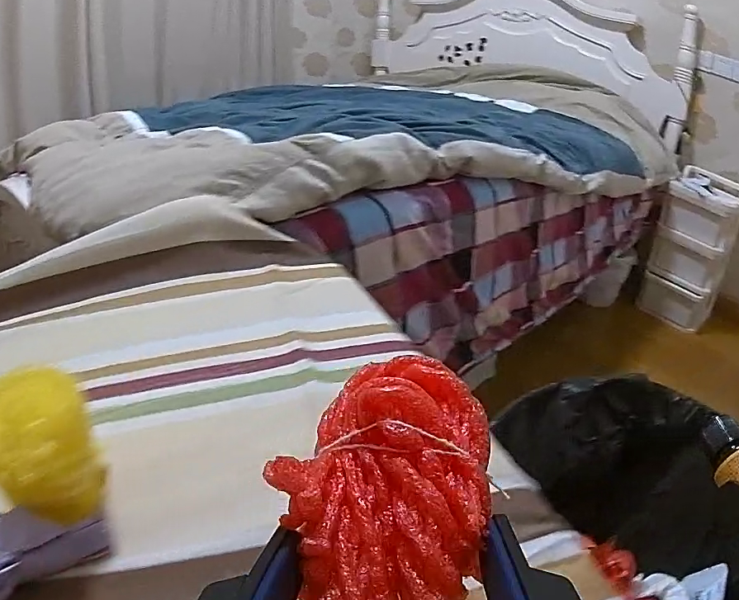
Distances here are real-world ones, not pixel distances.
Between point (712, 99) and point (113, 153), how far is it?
Around 79.4 inches.
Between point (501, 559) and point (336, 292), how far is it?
Around 10.6 inches.
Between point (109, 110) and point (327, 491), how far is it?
Around 84.0 inches.
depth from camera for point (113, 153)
24.8 inches.
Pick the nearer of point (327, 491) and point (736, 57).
Going with point (327, 491).
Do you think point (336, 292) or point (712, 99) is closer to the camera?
Point (336, 292) is nearer the lens.
